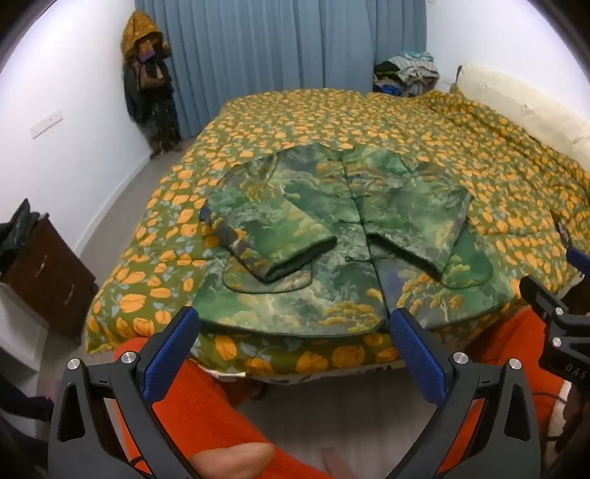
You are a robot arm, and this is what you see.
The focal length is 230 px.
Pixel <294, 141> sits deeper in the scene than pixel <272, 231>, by 38.2 centimeters.
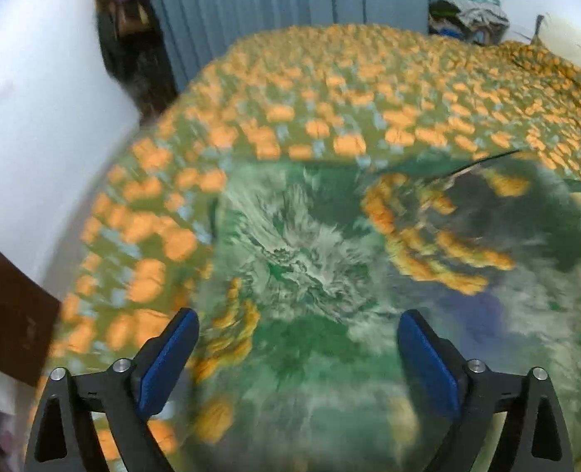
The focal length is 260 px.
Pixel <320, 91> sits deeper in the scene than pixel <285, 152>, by 13.4 centimeters.
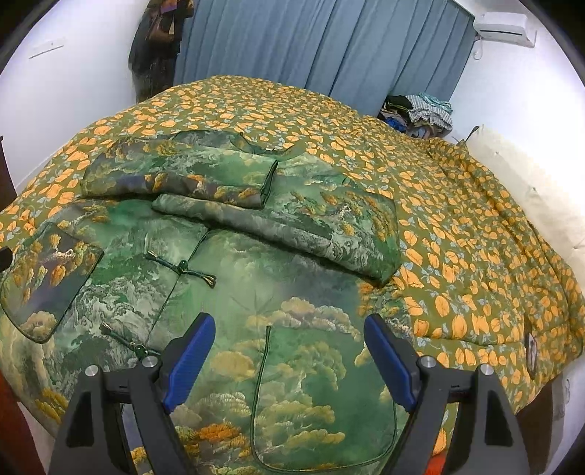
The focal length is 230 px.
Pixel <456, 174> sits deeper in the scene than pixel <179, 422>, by 86.3 centimeters.
